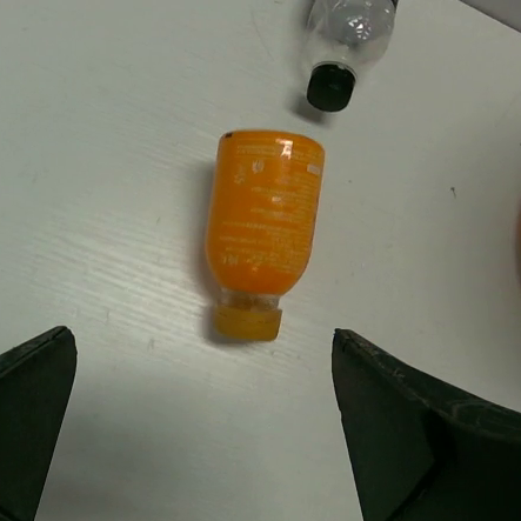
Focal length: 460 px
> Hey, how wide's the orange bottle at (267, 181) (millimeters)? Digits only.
59
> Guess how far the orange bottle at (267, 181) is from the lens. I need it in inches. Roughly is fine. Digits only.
10
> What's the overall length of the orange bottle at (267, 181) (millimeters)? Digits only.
116
